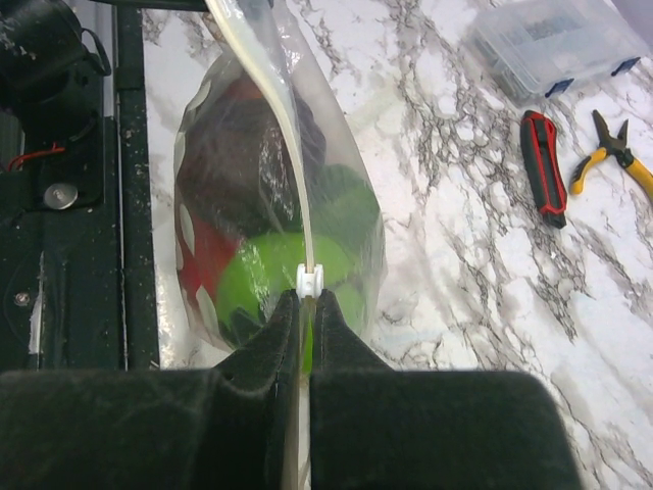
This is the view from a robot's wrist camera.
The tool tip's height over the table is 21.3 centimetres.
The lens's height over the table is 35.7 centimetres.
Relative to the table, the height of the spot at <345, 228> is 19.3 centimetres.
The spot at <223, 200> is 19.1 centimetres above the table.
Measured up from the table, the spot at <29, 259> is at 0.0 centimetres.
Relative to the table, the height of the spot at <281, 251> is 20.3 centimetres.
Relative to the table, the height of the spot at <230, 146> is 20.1 centimetres.
